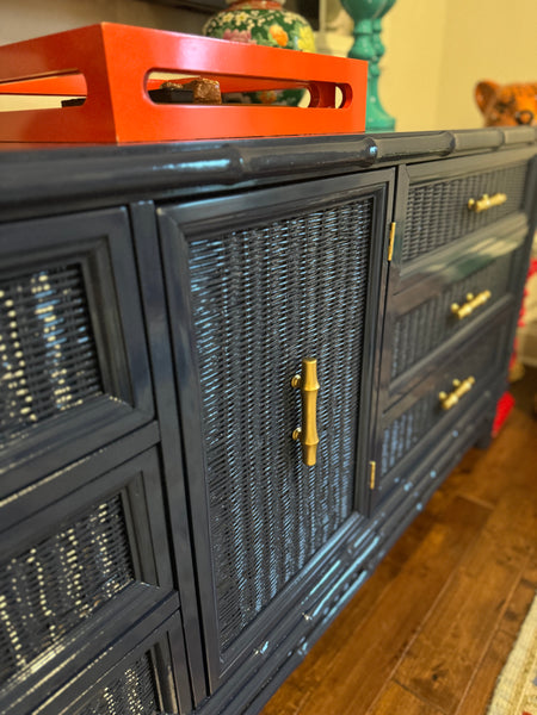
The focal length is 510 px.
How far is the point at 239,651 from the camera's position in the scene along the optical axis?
2.23 ft

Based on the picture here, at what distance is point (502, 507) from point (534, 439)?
0.40 metres

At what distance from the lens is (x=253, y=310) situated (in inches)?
21.6

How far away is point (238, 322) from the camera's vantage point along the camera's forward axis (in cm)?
53

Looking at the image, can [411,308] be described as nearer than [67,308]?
No

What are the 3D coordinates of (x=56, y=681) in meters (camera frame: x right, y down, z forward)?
(-0.19, 0.29, 0.46)

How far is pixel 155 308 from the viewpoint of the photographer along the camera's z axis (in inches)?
17.1

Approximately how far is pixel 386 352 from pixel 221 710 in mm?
558

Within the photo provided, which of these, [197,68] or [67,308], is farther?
[197,68]

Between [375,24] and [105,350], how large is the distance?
960 mm

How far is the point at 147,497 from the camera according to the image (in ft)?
1.58

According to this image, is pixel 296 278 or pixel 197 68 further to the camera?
pixel 296 278

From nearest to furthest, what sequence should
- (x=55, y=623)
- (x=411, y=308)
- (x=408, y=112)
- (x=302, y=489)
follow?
1. (x=55, y=623)
2. (x=302, y=489)
3. (x=411, y=308)
4. (x=408, y=112)

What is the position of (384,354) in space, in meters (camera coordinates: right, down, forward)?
(0.19, 0.00, 0.82)

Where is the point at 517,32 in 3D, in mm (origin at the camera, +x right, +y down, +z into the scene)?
(835, -1091, 1705)

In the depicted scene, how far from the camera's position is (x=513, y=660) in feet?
3.10

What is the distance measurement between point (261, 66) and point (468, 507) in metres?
1.20

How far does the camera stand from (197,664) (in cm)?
61

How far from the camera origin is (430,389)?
3.42ft

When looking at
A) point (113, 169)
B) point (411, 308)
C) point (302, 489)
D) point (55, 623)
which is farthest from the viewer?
point (411, 308)

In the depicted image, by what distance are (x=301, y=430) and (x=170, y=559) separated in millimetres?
223

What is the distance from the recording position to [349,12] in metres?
1.01

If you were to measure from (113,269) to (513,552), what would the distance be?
118cm
